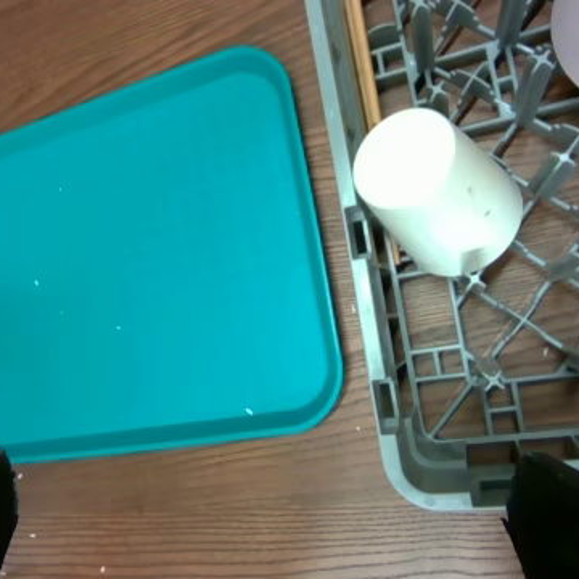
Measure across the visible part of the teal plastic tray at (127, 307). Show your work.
Physical span ≈ 30.2 cm
Opposite edges: (85, 103), (146, 448)
Span in the image = √((146 - 85)² + (448 - 103)²) = 350 px
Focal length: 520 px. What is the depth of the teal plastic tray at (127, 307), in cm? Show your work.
Depth = focal length · physical span / span in the image = 520 · 30.2 / 350 = 44.9 cm
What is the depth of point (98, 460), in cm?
45.4
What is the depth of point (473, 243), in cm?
28.7
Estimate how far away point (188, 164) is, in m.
0.435
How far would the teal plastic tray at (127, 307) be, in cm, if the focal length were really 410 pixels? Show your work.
Depth = focal length · physical span / span in the image = 410 · 30.2 / 350 = 35.4 cm
